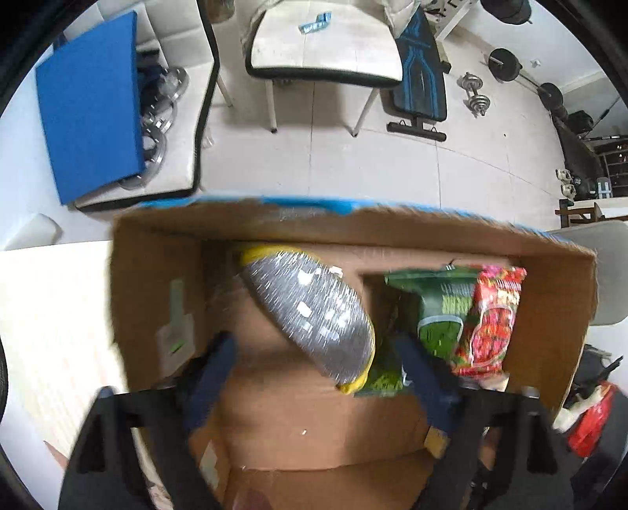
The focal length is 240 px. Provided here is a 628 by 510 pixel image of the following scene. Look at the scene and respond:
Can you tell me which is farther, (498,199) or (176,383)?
(498,199)

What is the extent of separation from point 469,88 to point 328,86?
0.863 metres

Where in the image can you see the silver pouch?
(314, 314)

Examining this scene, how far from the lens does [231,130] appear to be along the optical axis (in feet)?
2.685

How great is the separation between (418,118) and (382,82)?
18.03 inches

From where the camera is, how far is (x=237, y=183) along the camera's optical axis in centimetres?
83.6

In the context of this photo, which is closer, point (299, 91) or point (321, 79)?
point (321, 79)

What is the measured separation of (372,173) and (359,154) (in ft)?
0.316

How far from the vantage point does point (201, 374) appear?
7.3 centimetres

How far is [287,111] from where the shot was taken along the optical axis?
84.7 centimetres

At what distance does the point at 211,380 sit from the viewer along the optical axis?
7.9 centimetres

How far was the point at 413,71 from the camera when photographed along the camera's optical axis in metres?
0.771

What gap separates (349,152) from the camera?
2.919ft

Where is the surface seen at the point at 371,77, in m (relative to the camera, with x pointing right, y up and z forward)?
(0.162, 0.542, 0.526)

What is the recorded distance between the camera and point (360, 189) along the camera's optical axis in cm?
90.5

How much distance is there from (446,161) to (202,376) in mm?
1230

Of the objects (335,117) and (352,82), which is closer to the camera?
(352,82)

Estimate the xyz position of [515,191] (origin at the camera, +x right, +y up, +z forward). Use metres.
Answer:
(1.211, 0.451, 1.034)
